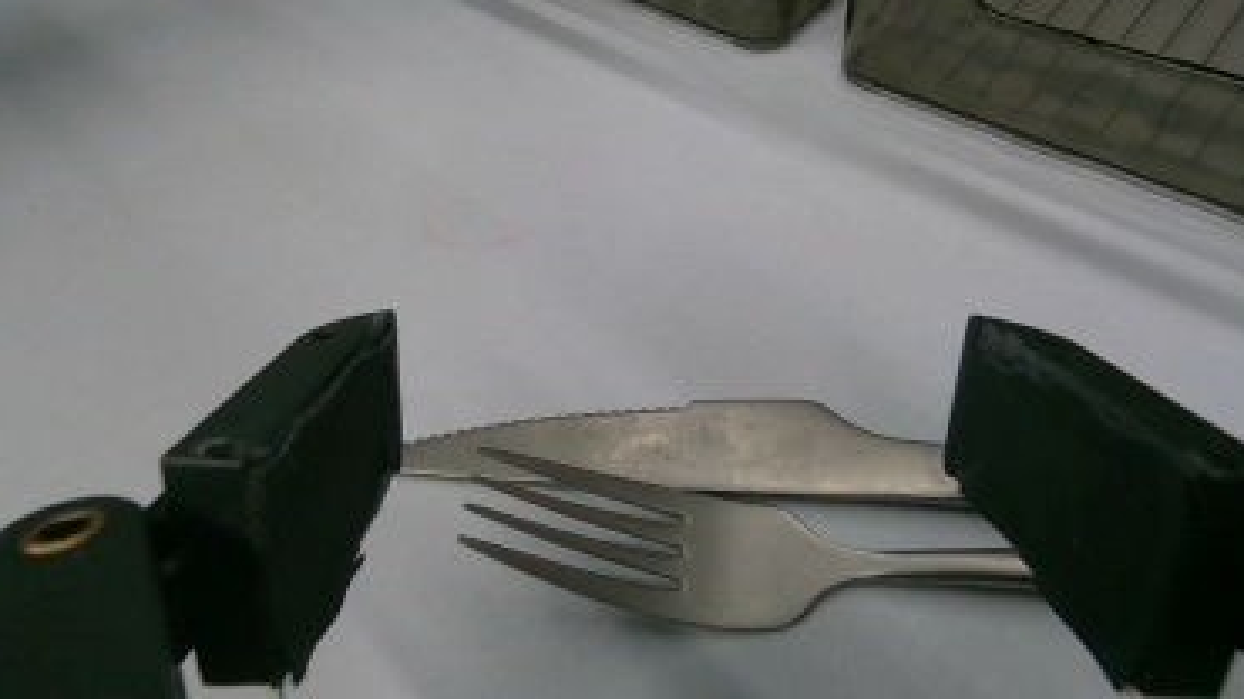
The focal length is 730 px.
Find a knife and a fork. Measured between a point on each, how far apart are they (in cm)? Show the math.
Knife: pixel (778, 448), depth ≈ 14.1 cm
Fork: pixel (741, 566), depth ≈ 12.8 cm
Offset across the image ≈ 2.0 cm
Depth offset = 14.1 − 12.8 = 1.3 cm
Distance = √(offset across the image² + depth offset²) = √(2.0² + 1.3²) = 2.4 cm
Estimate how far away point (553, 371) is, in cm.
16.1
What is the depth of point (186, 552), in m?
0.061
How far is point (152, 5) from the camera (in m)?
0.305
